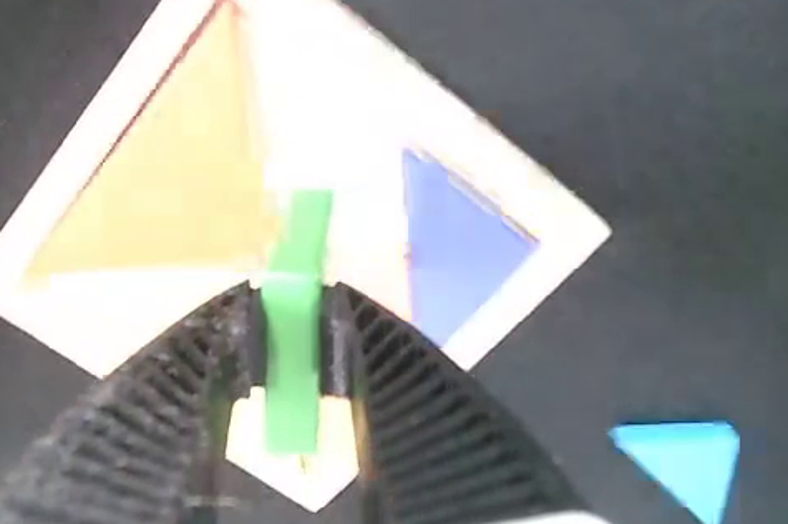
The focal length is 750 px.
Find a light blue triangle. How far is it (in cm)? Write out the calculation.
Pixel: (682, 461)
Edges: (661, 484), (716, 419)
Span in pixels = sqrt((716 - 661)^2 + (484 - 419)^2) = 85 px
Actual span ≈ 2.6 cm
Distance = focal length * actual span / span in pixels = 750 * 2.6 / 85 = 22.9 cm
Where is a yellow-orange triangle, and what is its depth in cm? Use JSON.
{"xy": [166, 174], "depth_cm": 19.5}
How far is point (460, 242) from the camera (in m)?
0.20
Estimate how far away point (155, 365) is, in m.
0.10
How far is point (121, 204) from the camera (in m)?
0.20
